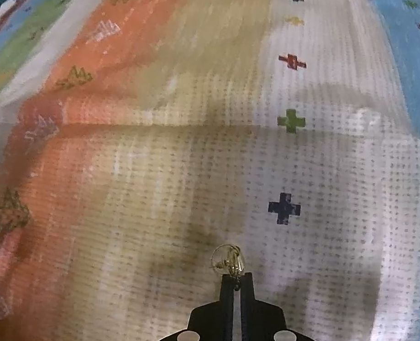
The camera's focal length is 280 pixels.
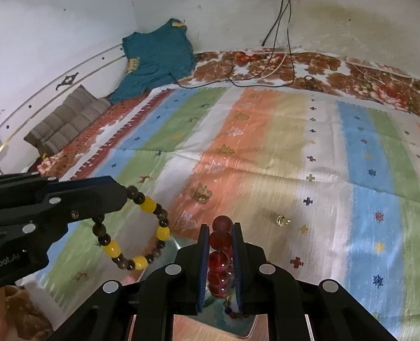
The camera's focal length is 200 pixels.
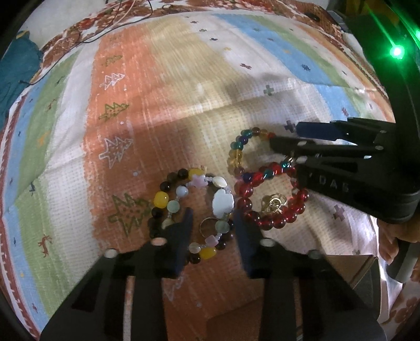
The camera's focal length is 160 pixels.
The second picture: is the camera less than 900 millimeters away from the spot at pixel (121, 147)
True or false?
true
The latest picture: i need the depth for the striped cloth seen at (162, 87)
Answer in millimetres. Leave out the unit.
172
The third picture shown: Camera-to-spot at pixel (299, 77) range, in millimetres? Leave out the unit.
202
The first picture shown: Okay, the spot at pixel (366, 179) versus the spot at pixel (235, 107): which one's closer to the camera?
spot at pixel (366, 179)
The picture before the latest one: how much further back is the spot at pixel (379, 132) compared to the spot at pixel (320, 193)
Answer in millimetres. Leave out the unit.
92
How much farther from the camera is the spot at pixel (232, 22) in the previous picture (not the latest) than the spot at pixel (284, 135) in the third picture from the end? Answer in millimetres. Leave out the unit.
689
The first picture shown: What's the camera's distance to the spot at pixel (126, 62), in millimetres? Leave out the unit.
218
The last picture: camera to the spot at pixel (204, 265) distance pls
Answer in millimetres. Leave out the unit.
117
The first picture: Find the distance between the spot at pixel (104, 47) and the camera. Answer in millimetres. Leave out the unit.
239
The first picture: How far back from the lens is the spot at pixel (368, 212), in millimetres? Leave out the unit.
127
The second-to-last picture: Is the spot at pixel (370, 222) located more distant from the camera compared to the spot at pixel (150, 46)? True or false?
false
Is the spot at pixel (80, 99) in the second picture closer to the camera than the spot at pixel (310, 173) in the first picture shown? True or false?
false
